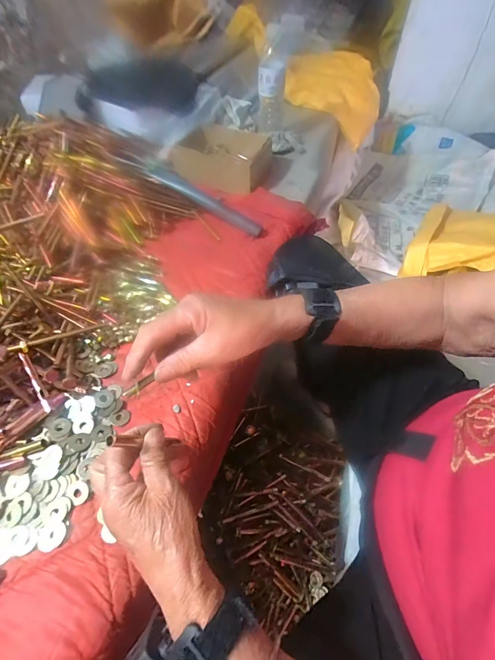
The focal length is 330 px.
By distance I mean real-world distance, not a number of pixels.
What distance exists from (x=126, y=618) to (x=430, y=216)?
50.76 inches

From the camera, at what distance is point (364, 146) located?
137.3 cm

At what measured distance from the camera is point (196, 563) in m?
0.234

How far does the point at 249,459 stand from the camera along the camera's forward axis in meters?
0.649

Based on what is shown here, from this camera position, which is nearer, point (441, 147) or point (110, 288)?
point (110, 288)

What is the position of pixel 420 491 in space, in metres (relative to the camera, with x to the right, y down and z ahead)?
(0.155, 0.145, 0.293)

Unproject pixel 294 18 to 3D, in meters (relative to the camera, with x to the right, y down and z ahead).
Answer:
(0.307, -2.016, 2.120)

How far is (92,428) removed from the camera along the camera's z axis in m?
0.372

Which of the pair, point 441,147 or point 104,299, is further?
point 441,147

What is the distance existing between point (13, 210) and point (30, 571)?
523 millimetres

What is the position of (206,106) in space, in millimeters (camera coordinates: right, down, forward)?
(-94, -517, 759)

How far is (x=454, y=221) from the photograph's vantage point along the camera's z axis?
109.8 cm

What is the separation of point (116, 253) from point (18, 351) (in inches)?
9.35

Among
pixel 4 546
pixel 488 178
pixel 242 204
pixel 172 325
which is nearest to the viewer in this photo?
pixel 172 325

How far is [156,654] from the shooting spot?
23.3cm

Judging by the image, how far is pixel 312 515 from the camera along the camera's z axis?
1.889 feet

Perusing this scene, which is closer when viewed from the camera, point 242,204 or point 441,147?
point 242,204

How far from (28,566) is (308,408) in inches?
23.89

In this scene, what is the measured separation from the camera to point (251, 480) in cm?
60.8

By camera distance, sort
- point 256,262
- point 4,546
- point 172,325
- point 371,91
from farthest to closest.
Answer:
1. point 371,91
2. point 256,262
3. point 4,546
4. point 172,325

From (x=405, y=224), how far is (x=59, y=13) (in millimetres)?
1442

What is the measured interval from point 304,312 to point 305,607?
20.10 inches

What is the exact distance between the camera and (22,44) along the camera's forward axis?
978mm
